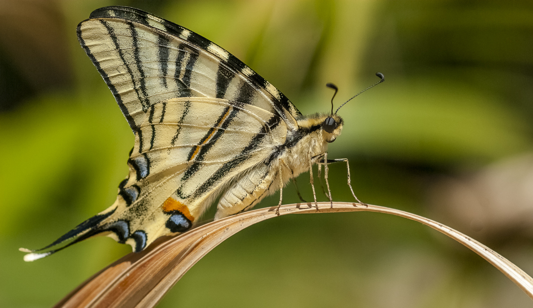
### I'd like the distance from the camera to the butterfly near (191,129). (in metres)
0.062 metres

